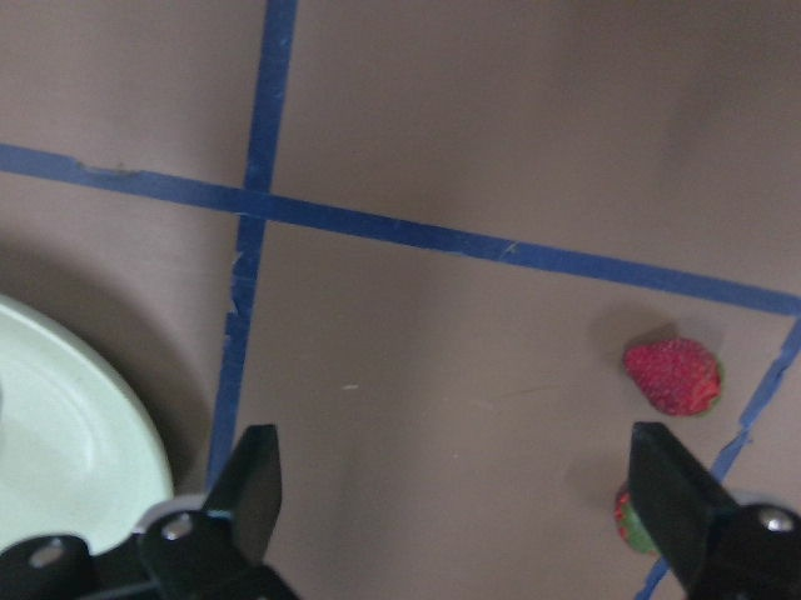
Question: What's the z-distance of the mint-green plate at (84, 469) from the camera? Reply in plain English.
Answer: From where the picture was taken, the mint-green plate is about 25.0 centimeters away.

Question: Which way should I jog the tool to line it up with the strawberry at (677, 374), left or right? Reply in plain English.
Answer: Relative to the end effector, the strawberry at (677, 374) falls on the right.

Question: vertical distance from gripper axis to the mint-green plate (gripper frame)? Reply in plain English.
Answer: In the wrist view, the vertical jog that puts the tool tip in line with the mint-green plate is 5.3 centimeters down.

Question: From where this photo was taken, how far away is the strawberry at (677, 374)? Reply in plain English.
Answer: From the lens, the strawberry at (677, 374) is about 23.2 centimeters away.

